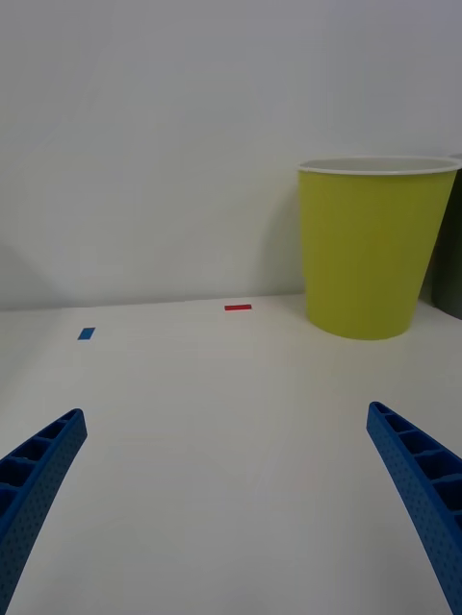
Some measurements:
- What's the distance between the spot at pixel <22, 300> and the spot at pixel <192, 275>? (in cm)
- 30.4 cm
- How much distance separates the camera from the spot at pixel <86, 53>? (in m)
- 0.519 m
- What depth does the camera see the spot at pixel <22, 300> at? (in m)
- 0.668 m
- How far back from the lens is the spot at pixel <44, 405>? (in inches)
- 16.9 in
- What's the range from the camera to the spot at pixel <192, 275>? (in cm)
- 66.7 cm
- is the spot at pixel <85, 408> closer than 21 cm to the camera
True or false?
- false
